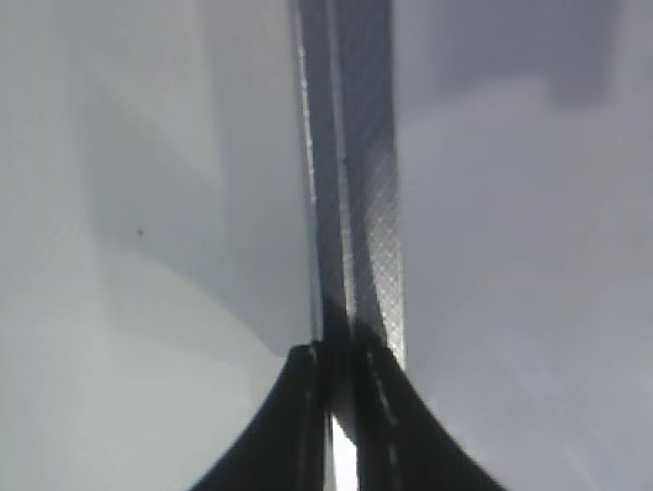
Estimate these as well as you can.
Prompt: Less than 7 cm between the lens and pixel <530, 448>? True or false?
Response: false

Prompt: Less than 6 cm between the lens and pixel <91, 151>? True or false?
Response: false

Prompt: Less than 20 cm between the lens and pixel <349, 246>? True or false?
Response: true

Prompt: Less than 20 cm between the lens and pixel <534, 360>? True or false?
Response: true

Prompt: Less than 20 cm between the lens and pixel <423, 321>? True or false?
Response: true

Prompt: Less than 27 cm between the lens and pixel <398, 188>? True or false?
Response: true

